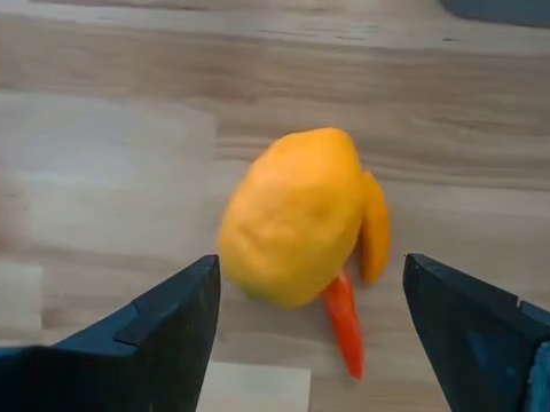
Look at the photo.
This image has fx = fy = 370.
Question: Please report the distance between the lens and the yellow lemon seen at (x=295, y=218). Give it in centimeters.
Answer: approximately 13.7 centimeters

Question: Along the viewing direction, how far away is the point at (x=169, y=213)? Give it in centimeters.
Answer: approximately 19.1 centimeters

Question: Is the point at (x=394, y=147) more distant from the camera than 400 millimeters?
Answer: nope

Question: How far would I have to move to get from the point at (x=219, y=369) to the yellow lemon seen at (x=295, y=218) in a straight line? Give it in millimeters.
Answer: approximately 108 millimeters

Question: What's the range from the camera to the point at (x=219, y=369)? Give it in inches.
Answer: approximately 7.7 inches

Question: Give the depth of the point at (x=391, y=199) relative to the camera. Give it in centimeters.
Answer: approximately 18.3 centimeters

